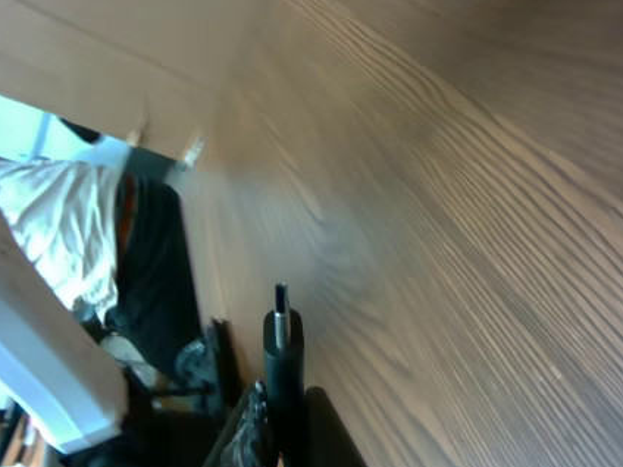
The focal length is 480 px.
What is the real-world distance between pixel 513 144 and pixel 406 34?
0.182 m

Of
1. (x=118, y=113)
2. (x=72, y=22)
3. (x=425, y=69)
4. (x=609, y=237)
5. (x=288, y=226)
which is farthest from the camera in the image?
(x=118, y=113)

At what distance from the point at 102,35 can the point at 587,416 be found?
0.797 metres

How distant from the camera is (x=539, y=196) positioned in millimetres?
280

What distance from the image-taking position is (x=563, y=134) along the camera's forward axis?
0.907 ft

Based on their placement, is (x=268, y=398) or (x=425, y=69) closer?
(x=268, y=398)

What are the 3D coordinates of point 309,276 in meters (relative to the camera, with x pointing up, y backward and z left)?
(-0.042, -0.463, 0.002)

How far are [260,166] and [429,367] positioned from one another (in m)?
0.390

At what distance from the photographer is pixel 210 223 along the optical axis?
738 mm

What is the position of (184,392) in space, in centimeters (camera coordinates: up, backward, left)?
(-15.9, -47.0, 12.7)

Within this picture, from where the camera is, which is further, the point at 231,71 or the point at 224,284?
the point at 231,71

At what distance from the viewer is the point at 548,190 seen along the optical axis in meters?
0.275

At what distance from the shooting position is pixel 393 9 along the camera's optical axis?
1.508 ft

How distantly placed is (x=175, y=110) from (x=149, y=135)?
67 mm

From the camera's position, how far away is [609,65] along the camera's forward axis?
0.867 ft

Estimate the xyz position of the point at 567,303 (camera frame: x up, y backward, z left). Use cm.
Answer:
(-3.6, -25.0, -13.3)

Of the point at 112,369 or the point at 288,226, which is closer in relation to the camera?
the point at 112,369

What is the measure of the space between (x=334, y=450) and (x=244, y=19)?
830 mm

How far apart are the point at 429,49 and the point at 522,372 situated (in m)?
0.268

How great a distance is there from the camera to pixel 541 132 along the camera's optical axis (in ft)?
0.949

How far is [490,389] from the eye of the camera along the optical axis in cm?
27.4

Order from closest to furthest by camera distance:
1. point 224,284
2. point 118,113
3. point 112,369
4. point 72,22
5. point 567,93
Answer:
point 567,93 → point 112,369 → point 224,284 → point 72,22 → point 118,113

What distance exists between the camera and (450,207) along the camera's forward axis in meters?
0.335
